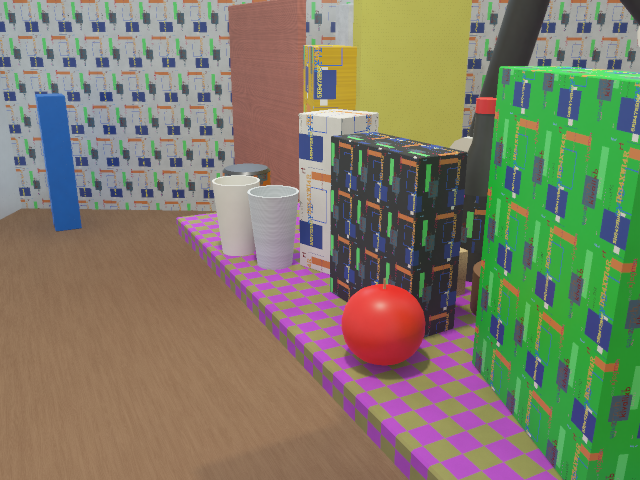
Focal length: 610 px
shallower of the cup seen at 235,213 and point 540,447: Point 540,447.
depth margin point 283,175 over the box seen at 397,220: 2.104 m.
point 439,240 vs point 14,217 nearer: Point 439,240.
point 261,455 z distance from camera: 1.705 m.
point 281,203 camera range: 0.792 m.
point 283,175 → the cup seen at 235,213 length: 1.882 m.
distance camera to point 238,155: 3.223 m.
